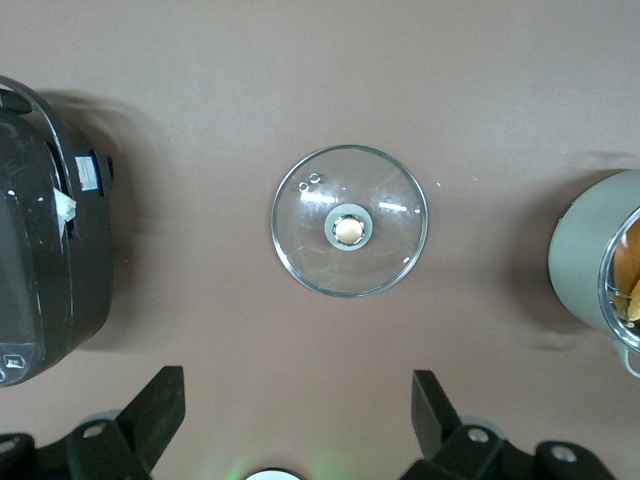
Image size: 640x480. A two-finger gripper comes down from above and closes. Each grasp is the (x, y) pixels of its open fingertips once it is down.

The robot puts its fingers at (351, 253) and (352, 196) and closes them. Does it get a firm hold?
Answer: Yes

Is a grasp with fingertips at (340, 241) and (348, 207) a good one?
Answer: No

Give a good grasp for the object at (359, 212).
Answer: [[319, 232], [377, 218]]

